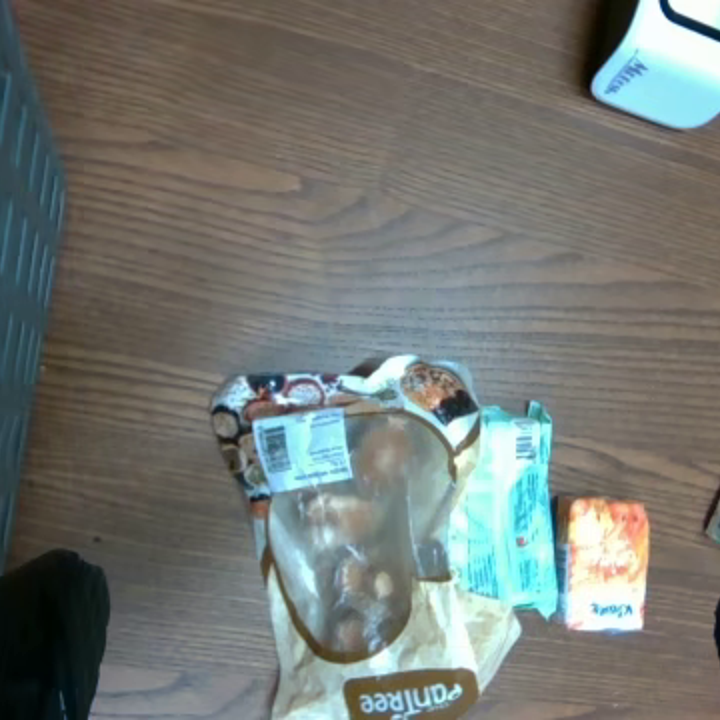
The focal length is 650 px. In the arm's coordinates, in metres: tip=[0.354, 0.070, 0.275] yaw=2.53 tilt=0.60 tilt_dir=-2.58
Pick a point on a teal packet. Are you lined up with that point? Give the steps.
Teal packet: at (499, 523)
Where the gripper would land if it went straight down: (277, 469)
Gap right in the picture ≈ 0.127 m
Gap up in the picture ≈ -0.032 m
Picture right, in the arm's axes = (cos(yaw), sin(yaw)) = (cos(2.53), sin(2.53)) = (-0.819, 0.574)
Picture up, in the arm's axes = (-sin(yaw), cos(yaw)) = (-0.574, -0.819)
Move = gap right × picture right + gap up × picture up = 0.127 × (-0.819, 0.574) + (-0.032) × (-0.574, -0.819) = (-0.086, 0.099) m
Goal = tip + move = (0.354, 0.070) + (-0.086, 0.099) = (0.268, 0.169) m
Distance to move = √((-0.086)² + 0.099²) = 0.131 m
Lined up (within 0.02 m)? 0.131 ≥ 0.02, so no
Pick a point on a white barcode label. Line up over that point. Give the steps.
White barcode label: at (305, 457)
Where the gripper would land if it went straight down: (277, 469)
Gap right in the picture ≈ 0.014 m
Gap up in the picture ≈ 0.006 m
Picture right, in the arm's axes = (cos(yaw), sin(yaw)) = (cos(2.53), sin(2.53)) = (-0.819, 0.574)
Picture up, in the arm's axes = (-sin(yaw), cos(yaw)) = (-0.574, -0.819)
Move = gap right × picture right + gap up × picture up = 0.014 × (-0.819, 0.574) + 0.006 × (-0.574, -0.819) = (-0.015, 0.003) m
Goal = tip + move = (0.354, 0.070) + (-0.015, 0.003) = (0.339, 0.073) m
Distance to move = √((-0.015)² + 0.003²) = 0.015 m
Already lined up (within 0.02 m)? 0.015 < 0.02, so yes
